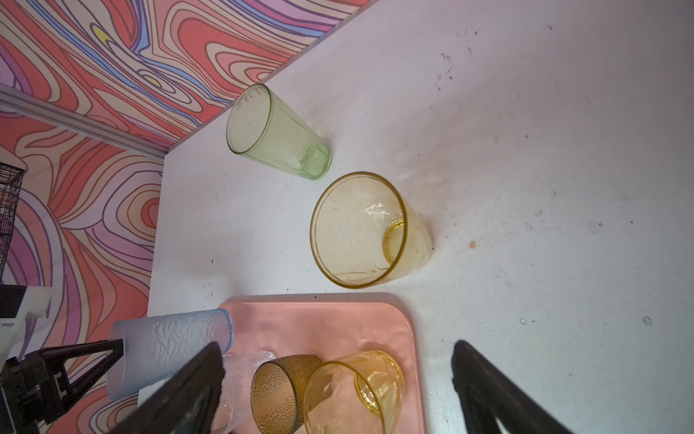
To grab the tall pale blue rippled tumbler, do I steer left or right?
left
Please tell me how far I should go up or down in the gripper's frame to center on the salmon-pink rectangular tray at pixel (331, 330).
down by 0.193m
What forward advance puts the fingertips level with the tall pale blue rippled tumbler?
roughly 0.154m
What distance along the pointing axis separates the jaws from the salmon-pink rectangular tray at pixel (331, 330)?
roughly 0.170m
